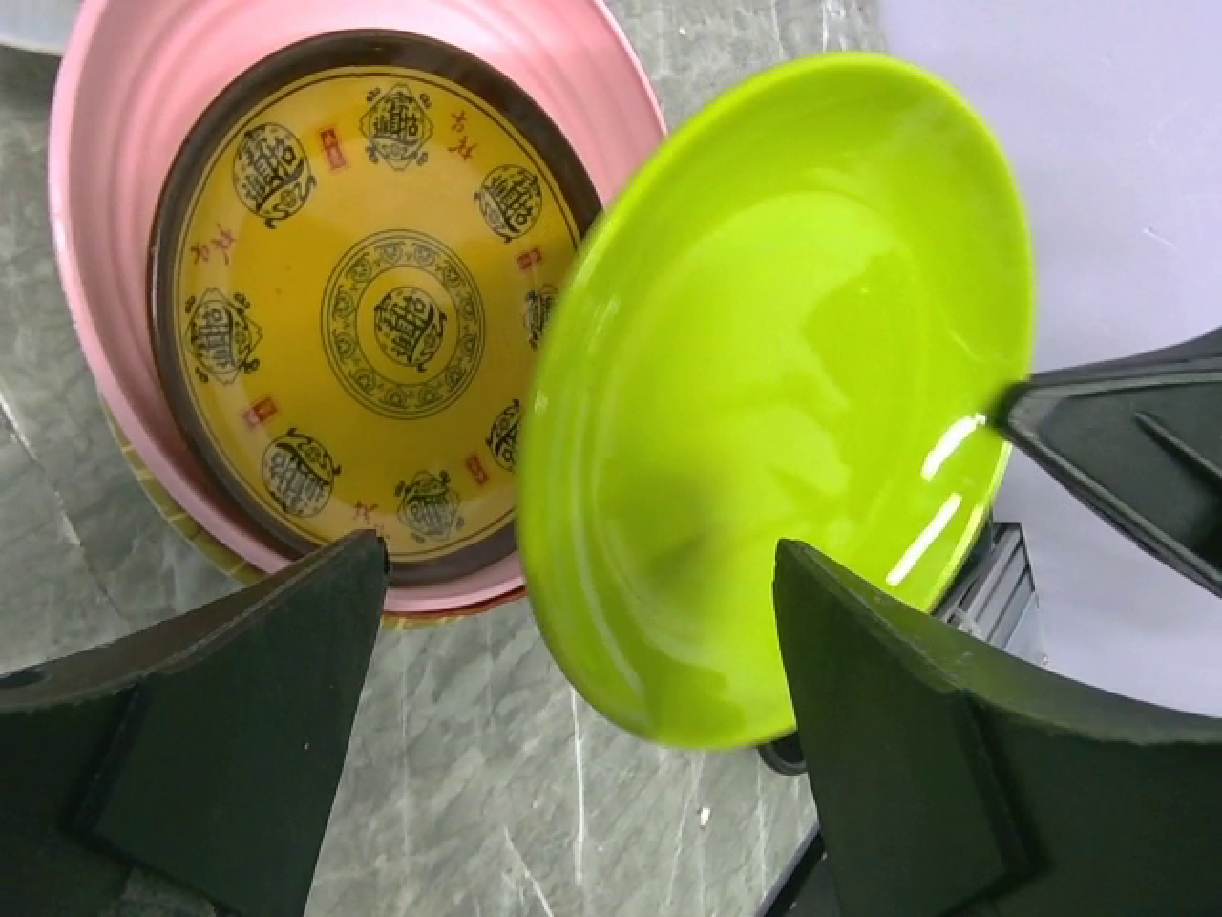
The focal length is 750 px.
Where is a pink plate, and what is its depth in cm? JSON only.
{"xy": [146, 62], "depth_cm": 15.6}
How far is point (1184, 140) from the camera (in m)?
0.51
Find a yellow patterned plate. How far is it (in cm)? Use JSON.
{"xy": [375, 214], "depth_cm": 20.9}
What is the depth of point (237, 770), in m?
0.09
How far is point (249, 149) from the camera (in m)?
0.18
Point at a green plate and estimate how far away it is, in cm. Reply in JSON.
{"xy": [791, 329], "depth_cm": 17.3}
